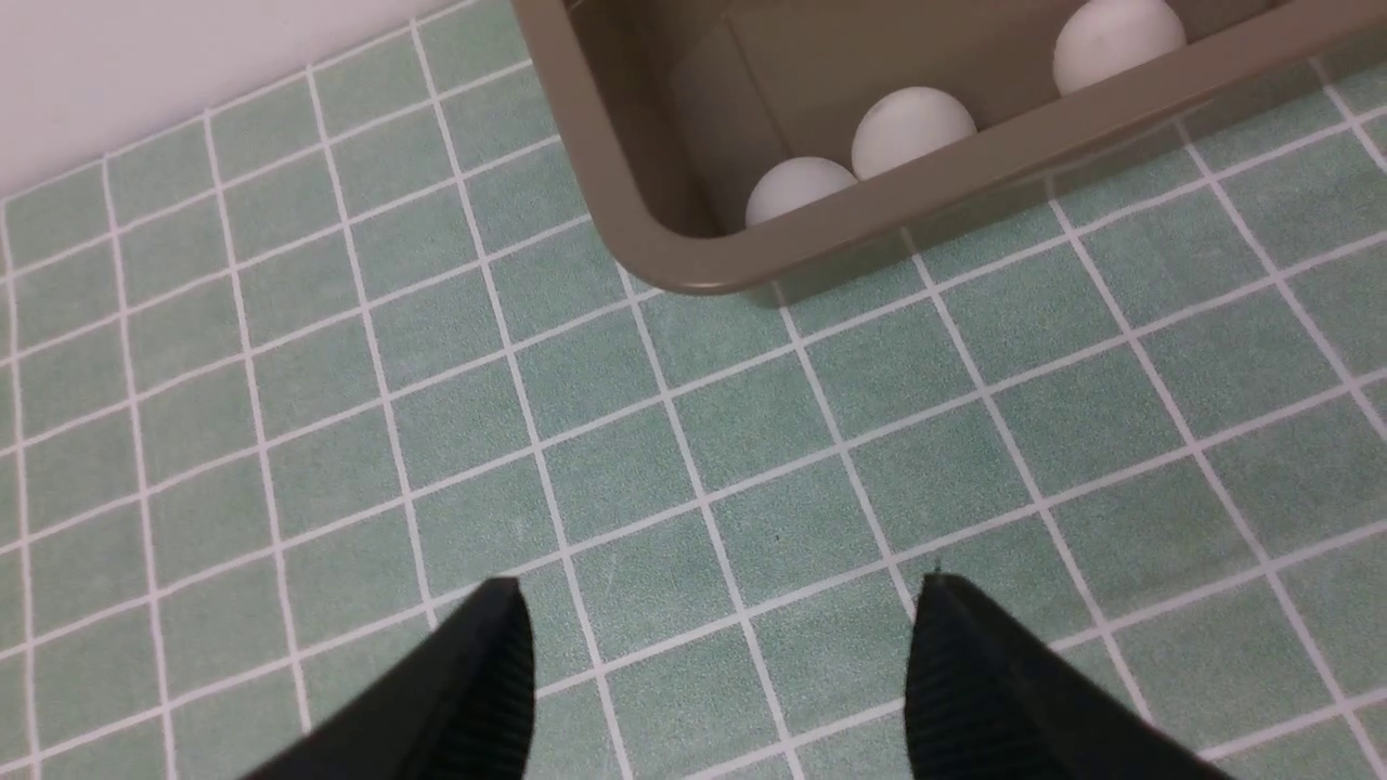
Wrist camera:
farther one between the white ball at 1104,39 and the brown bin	the brown bin
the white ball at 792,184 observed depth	29.8 cm
